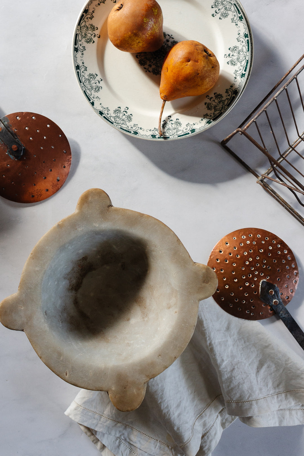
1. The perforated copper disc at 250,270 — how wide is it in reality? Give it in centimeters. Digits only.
12.6
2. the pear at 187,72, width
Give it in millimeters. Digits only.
67
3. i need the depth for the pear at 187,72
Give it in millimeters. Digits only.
489
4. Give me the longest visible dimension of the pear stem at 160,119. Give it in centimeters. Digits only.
4.7
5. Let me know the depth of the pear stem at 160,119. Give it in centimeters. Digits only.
53.1
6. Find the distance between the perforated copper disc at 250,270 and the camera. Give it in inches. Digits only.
22.3
